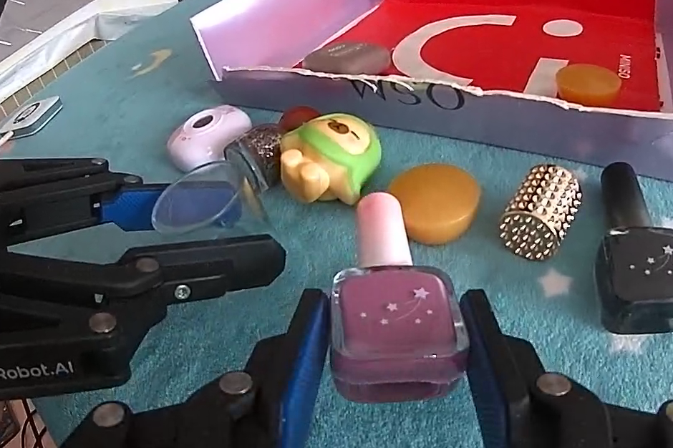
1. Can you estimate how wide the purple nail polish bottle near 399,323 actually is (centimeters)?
3.2 cm
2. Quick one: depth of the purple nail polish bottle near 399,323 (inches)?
4.0 in
